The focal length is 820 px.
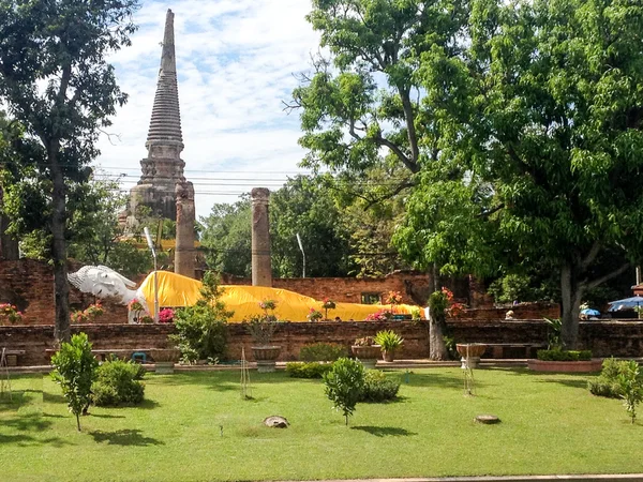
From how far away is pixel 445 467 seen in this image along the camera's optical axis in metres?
8.82

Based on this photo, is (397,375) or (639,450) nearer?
(639,450)

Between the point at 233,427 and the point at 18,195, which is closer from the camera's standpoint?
the point at 233,427

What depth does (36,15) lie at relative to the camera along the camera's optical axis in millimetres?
19375

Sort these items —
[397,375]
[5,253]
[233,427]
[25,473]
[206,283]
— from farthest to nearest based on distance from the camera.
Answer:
[5,253] > [206,283] > [397,375] > [233,427] > [25,473]

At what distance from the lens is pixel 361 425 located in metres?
11.1

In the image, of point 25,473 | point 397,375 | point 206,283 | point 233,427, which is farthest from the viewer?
point 206,283

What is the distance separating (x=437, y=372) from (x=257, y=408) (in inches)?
263

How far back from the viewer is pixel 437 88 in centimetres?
1853

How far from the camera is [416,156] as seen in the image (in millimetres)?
21250

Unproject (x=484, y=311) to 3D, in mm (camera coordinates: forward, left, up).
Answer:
(29375, -5871, -2522)

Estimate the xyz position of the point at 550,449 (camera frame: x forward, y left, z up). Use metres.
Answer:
(9.80, -2.74, -2.50)

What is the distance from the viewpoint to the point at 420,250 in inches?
745

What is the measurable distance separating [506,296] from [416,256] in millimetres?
15655

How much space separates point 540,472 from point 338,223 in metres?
35.3

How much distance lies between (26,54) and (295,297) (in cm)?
1154

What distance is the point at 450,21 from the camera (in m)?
20.0

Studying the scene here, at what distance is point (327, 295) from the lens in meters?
33.9

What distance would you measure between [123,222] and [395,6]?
3661cm

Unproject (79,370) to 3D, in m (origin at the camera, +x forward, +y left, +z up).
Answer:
(10.53, 3.11, -1.66)

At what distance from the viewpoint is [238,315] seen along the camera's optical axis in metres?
24.9

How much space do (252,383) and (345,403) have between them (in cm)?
498
